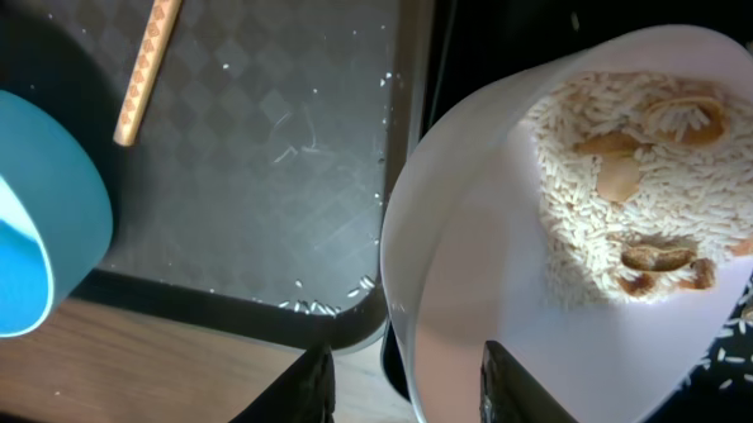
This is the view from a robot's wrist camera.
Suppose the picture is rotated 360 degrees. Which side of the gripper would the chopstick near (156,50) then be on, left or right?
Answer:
left
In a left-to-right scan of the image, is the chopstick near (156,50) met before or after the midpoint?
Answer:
before
